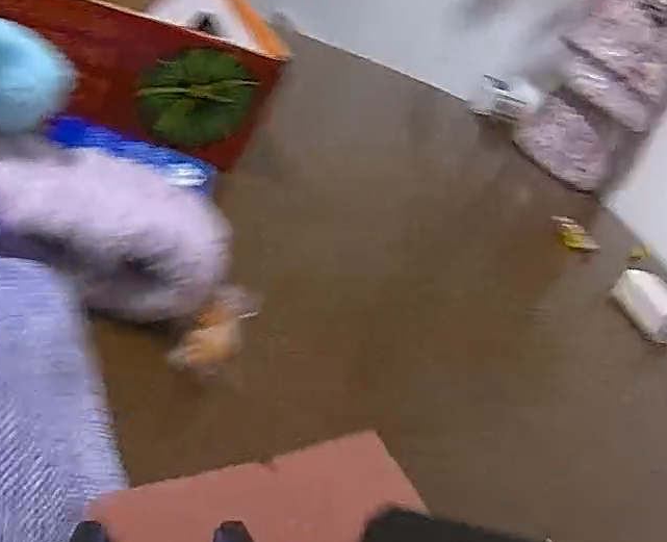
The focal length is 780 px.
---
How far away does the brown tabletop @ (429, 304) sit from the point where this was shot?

414 mm

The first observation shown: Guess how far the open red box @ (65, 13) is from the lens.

331 mm

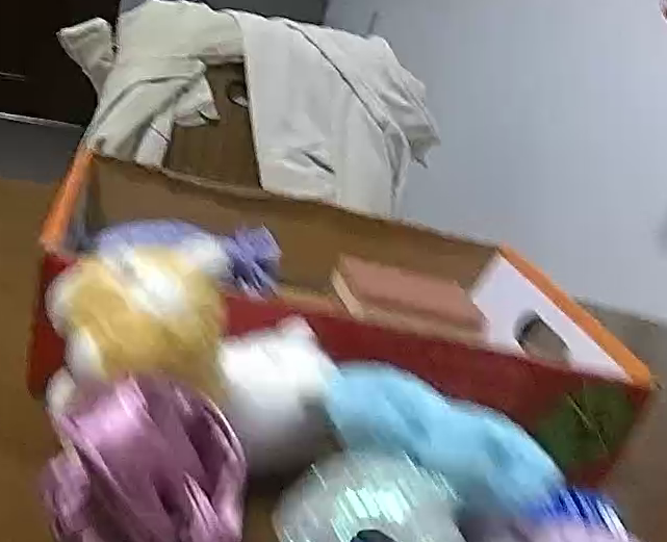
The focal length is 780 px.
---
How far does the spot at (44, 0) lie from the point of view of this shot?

4295 mm

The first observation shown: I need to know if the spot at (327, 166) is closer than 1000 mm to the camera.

Yes

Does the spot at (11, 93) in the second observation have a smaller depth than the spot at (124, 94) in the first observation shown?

No

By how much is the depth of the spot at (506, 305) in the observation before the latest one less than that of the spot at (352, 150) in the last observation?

758 mm

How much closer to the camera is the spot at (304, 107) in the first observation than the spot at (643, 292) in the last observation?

628 mm

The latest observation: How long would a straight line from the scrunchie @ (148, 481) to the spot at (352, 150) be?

1050 mm

